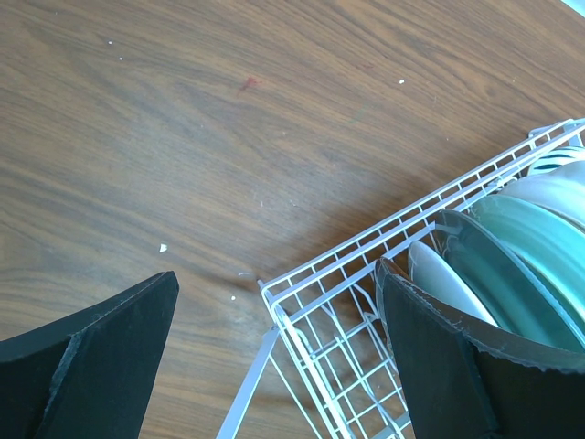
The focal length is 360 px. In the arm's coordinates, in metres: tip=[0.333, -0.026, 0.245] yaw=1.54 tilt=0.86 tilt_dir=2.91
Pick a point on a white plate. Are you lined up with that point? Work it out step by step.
White plate: at (431, 273)
Going straight down, the gripper lands at: (238, 244)
Error right in the image ≈ 0.139 m
Error up in the image ≈ -0.017 m
Image right, in the arm's axes = (cos(yaw), sin(yaw)) = (cos(1.54), sin(1.54)) = (0.031, 1.000)
Image up, in the arm's axes = (-sin(yaw), cos(yaw)) = (-1.000, 0.031)
Move = error right · image right + error up · image up = 0.139 · (0.031, 1.000) + (-0.017) · (-1.000, 0.031) = (0.021, 0.138) m
Target = tip + move = (0.333, -0.026) + (0.021, 0.138) = (0.354, 0.112) m
Distance to move = √(0.021² + 0.138²) = 0.140 m
Lined up (within 0.02 m)? 0.140 ≥ 0.02, so no
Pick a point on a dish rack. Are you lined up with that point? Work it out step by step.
Dish rack: at (342, 380)
Going straight down, the gripper lands at: (238, 244)
Error right in the image ≈ 0.118 m
Error up in the image ≈ -0.157 m
Image right, in the arm's axes = (cos(yaw), sin(yaw)) = (cos(1.54), sin(1.54)) = (0.031, 1.000)
Image up, in the arm's axes = (-sin(yaw), cos(yaw)) = (-1.000, 0.031)
Move = error right · image right + error up · image up = 0.118 · (0.031, 1.000) + (-0.157) · (-1.000, 0.031) = (0.161, 0.113) m
Target = tip + move = (0.333, -0.026) + (0.161, 0.113) = (0.494, 0.087) m
Distance to move = √(0.161² + 0.113²) = 0.197 m
Lined up (within 0.02 m)? 0.197 ≥ 0.02, so no
